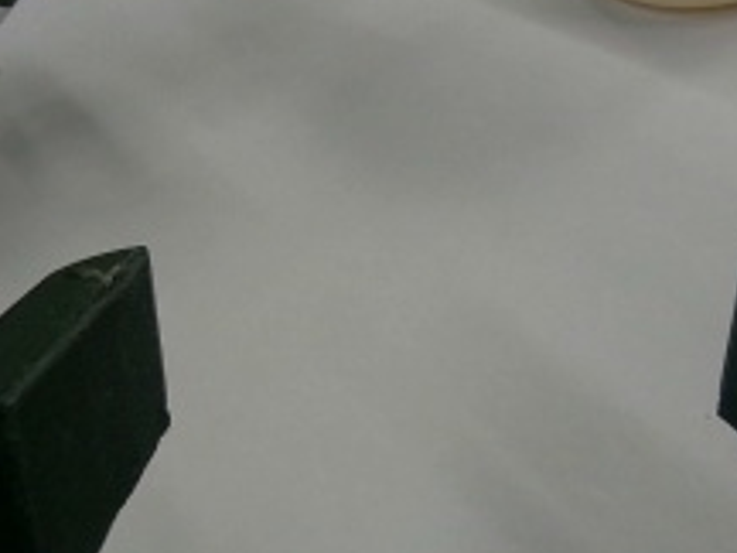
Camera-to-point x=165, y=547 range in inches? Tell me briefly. 7.6 in or so.
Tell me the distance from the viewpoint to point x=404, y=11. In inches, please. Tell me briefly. Close to 12.6 in.
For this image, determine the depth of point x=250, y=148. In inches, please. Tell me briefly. 11.5 in.
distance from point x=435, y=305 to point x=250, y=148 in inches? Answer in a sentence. It comes to 4.5 in.
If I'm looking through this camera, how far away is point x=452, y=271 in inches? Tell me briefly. Roughly 8.8 in.
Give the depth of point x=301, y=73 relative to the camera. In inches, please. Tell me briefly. Estimated at 12.4 in.
